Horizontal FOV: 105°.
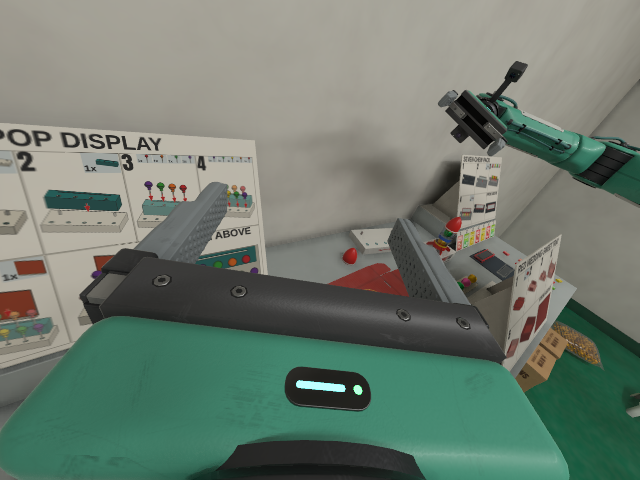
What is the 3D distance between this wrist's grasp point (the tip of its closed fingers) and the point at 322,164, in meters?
0.55

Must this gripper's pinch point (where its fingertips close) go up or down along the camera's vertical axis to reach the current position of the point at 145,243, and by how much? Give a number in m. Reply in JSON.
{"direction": "down", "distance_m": 0.018}

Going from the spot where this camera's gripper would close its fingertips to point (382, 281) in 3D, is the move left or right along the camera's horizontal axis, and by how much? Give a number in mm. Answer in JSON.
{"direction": "right", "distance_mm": 200}

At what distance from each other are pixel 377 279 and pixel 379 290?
4.6 cm

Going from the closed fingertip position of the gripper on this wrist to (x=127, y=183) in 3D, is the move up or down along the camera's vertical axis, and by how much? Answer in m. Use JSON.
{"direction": "up", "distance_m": 0.067}

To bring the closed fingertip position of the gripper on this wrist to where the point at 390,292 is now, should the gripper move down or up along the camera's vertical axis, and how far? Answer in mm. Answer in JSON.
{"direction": "down", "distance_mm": 175}

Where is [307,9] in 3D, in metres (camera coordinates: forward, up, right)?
(0.434, 0.406, -0.022)

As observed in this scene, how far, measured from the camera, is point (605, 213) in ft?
7.05

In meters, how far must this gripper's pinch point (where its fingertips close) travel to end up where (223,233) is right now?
0.35

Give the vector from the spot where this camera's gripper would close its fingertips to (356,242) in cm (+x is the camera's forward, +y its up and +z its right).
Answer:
(72.1, -2.6, 13.5)

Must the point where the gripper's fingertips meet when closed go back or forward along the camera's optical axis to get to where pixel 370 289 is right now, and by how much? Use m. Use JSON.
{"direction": "forward", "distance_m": 0.566}

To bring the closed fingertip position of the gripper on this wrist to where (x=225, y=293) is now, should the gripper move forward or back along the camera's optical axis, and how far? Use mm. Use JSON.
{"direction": "back", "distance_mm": 95}

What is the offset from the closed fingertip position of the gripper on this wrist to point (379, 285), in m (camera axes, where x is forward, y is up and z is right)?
(0.590, -0.156, 0.186)

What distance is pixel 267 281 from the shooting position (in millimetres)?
76

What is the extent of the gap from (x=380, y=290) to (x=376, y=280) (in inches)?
1.56

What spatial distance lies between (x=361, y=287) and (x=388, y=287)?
0.09m

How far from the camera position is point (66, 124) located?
1.182 feet

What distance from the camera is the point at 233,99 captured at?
45.9 centimetres

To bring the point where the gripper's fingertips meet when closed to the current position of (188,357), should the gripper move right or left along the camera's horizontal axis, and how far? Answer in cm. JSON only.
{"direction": "left", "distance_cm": 2.4}

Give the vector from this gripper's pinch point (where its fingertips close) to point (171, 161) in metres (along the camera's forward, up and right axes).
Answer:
(0.232, 0.109, -0.234)
